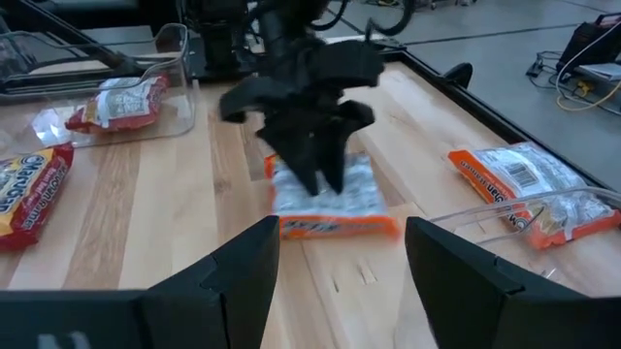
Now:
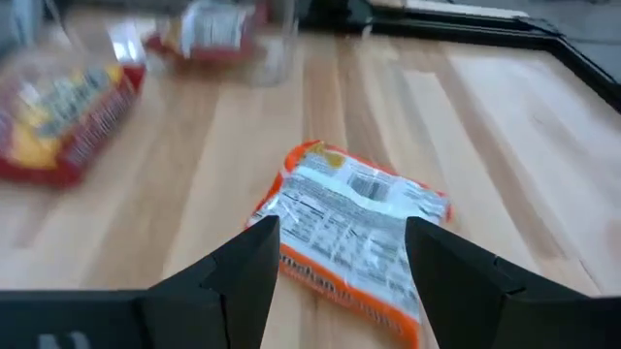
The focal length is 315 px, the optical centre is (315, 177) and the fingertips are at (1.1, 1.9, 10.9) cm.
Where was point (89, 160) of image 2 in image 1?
[39, 223]
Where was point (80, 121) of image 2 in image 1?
[25, 196]
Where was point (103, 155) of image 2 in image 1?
[50, 217]
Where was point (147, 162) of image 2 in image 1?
[88, 214]
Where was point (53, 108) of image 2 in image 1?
[2, 191]
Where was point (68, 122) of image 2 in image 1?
[16, 199]
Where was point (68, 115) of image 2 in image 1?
[15, 194]
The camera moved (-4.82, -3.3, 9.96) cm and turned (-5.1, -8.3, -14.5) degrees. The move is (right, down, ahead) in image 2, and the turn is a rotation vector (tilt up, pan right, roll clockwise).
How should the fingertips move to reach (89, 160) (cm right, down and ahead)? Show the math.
In image 1: (39, 223)
Lens distortion: small
With the camera's turn undone = (39, 223) rotated by (5.1, 8.3, 14.5) degrees = (112, 134)
Shift in y = 134 − 160 = -26 px
Pixels from centre = 134 − 177 = -43 px
Depth = (focal length × move down − pixels from centre × move ahead) / shift = (315 × (-3.3) − (-43) × 9.96) / (-26) = (-1039.5 − (-428.28)) / (-26) = -611.22 / (-26) = 23.5 cm
Right of the camera = (x − centre x) × depth / focal length = (89 − 315) × 23.5 / 315 = -16.9 cm
Down from the camera = (y − centre y) × depth / focal length = (160 − 177) × 23.5 / 315 = -1.3 cm
Offset = (right, down, depth) − fingertips = (-16.9, -1.3, 23.5) − (1.1, 1.9, 10.9) = (-18.0, -3.2, 12.6) cm
Between the fingers? no
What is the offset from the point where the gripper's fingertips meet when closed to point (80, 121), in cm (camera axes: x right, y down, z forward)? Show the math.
In image 1: (25, 196)
Lens distortion: small, but the parallax is too slight for a reliable depth
Estimated depth ≈ 23.6 cm
Right of the camera ≈ -17.9 cm
Down from the camera ≈ -4.2 cm
Offset = (right, down, depth) − fingertips = (-17.9, -4.2, 23.6) − (1.1, 1.9, 10.9) = (-19.0, -6.1, 12.7) cm
Between the fingers? no
